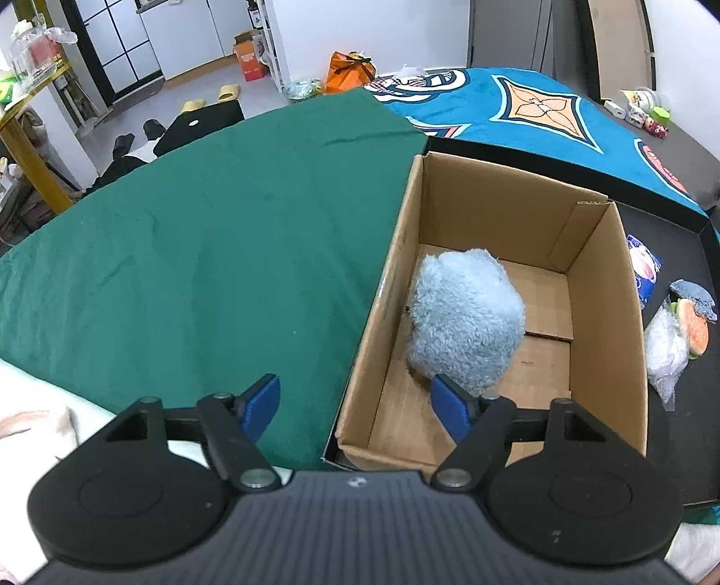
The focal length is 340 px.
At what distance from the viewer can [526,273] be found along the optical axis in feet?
0.852

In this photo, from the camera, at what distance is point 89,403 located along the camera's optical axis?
23.6 centimetres

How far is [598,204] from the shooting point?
0.189 metres

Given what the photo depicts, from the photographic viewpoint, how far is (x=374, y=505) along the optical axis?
52 mm

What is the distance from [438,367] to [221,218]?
0.309 m

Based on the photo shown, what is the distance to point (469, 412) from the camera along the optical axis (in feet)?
0.312

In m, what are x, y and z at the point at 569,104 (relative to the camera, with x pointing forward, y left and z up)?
(0.426, -0.378, 0.344)

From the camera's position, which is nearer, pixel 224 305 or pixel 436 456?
pixel 436 456

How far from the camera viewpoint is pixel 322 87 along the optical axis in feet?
3.833

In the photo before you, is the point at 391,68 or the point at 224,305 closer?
the point at 224,305

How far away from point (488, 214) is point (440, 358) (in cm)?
13.0

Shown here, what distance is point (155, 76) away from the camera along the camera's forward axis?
2.024 meters

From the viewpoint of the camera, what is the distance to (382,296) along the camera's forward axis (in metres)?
0.160

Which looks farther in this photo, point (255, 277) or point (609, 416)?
point (255, 277)

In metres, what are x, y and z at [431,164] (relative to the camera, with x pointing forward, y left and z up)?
(0.220, -0.054, 0.096)

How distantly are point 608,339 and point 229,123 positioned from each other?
116.4 cm

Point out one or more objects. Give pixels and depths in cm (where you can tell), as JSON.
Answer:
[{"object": "burger toy", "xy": [693, 322]}, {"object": "clear plastic bag", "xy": [666, 347]}, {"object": "fluffy light-blue plush", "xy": [466, 322], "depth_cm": 16.8}, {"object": "blue tissue pack", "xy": [644, 270]}, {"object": "green cover", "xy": [203, 234], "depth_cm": 35.7}]

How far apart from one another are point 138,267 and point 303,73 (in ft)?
4.130
